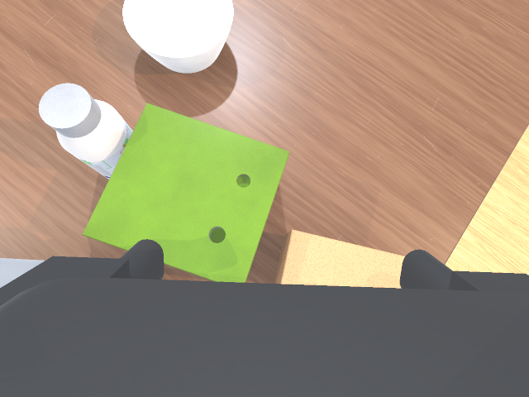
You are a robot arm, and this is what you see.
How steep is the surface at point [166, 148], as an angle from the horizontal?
0°

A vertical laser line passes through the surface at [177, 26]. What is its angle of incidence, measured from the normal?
0°

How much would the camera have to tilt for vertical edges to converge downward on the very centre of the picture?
14°

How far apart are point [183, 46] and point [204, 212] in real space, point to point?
7 inches

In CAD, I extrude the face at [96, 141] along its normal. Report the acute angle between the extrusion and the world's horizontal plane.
24°

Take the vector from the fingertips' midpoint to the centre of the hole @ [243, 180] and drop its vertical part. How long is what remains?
2 inches

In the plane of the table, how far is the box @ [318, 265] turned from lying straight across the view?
13°

